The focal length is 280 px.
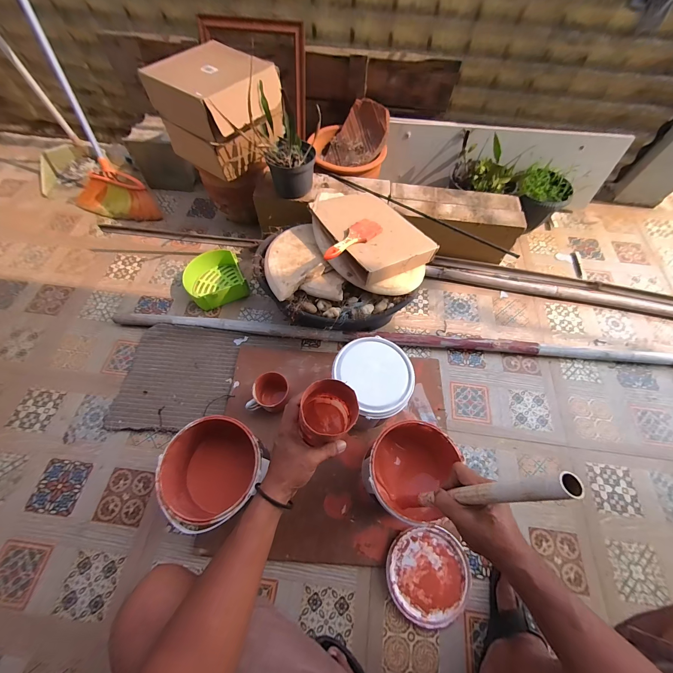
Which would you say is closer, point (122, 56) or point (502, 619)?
point (502, 619)

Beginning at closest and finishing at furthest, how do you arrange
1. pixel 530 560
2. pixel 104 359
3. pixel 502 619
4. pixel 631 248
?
pixel 530 560, pixel 502 619, pixel 104 359, pixel 631 248

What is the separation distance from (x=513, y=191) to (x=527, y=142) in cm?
16.5

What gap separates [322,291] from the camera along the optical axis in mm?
738

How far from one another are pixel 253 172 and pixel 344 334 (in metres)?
0.591

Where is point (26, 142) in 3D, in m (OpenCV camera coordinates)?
(-1.444, -0.906, 1.320)

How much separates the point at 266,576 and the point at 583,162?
158.4 cm

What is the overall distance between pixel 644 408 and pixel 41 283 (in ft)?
6.278

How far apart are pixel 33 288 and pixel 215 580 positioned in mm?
1147

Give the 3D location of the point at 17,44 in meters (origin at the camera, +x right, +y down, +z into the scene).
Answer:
(-1.057, -0.966, 0.938)

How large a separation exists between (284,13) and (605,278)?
1374 mm

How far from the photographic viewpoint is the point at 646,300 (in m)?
0.943

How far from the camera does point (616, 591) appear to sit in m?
0.607

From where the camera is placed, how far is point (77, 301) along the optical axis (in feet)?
2.982

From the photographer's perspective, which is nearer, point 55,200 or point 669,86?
point 669,86

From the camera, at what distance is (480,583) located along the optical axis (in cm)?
61.7

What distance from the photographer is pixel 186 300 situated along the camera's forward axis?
94.6 cm

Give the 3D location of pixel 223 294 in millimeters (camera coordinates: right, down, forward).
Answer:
(-349, -130, 873)

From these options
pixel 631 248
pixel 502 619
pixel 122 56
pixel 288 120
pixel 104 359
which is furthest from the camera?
pixel 631 248

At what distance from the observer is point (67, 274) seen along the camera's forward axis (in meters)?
0.966

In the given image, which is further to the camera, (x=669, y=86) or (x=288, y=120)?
(x=669, y=86)

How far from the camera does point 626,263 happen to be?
104.6 centimetres

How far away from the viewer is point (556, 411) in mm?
787
